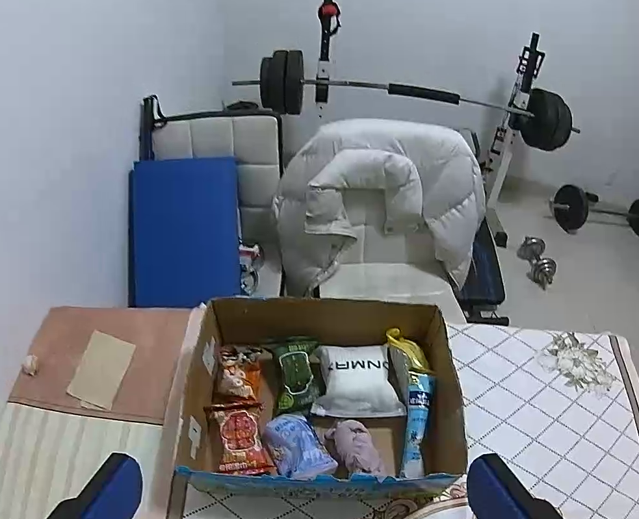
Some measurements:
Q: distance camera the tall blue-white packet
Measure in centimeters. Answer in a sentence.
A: The camera depth at the tall blue-white packet is 48.6 centimetres.
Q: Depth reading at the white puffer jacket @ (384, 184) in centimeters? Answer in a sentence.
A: The white puffer jacket @ (384, 184) has a depth from the camera of 103.7 centimetres.
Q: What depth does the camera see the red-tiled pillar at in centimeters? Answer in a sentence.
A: I'd need a view that shows the red-tiled pillar, and this one doesn't.
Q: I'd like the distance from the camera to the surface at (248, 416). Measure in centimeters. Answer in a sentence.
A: Judging by eye, the surface at (248, 416) is 49.7 centimetres from the camera.
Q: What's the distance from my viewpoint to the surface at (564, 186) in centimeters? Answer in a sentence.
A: Along the camera's viewing axis, the surface at (564, 186) is 215.3 centimetres out.
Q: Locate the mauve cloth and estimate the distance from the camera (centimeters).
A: (355, 447), 46.1 centimetres
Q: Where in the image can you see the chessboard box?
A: I can't tell, because I don't see any chessboard box.
